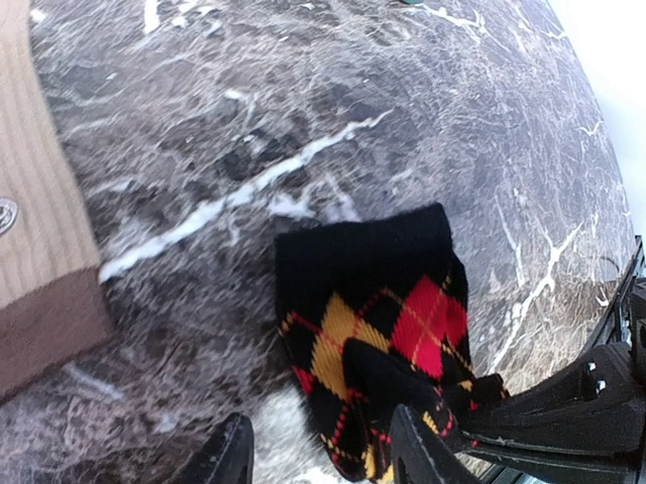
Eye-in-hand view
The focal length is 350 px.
Input: If the tan sock seen at (52, 308) were shoved sideways into the argyle sock seen at (370, 297), which side of the tan sock seen at (52, 308) would take the hit, right or left, as the camera sees it?
Output: right
Input: If the tan sock seen at (52, 308) is struck on the side facing toward the argyle sock seen at (370, 297), which way does it get knocked from the camera's view, right or left?
Output: left
